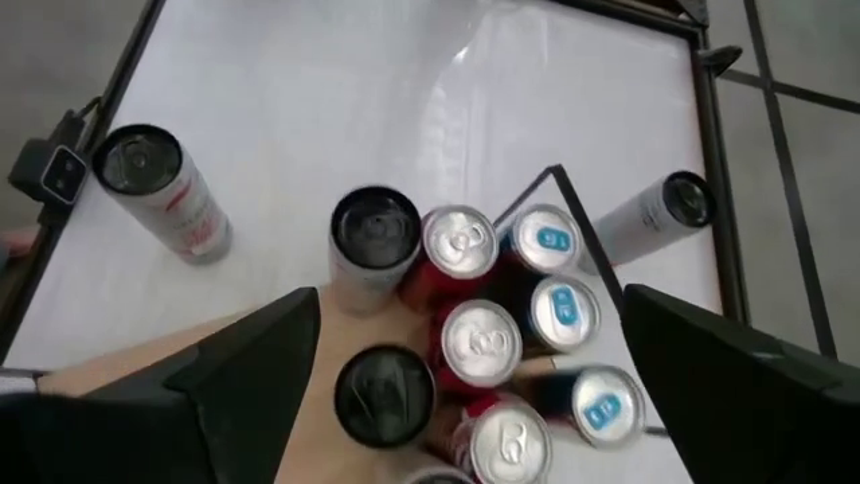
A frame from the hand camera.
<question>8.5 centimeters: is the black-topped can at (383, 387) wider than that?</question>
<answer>No.</answer>
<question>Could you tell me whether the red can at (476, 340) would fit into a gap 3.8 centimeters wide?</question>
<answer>No.</answer>
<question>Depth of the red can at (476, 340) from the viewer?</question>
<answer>Roughly 28.5 centimeters.</answer>
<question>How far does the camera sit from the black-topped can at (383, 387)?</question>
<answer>I'd estimate 23.5 centimeters.</answer>
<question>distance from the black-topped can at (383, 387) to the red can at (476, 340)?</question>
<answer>approx 7.5 centimeters</answer>
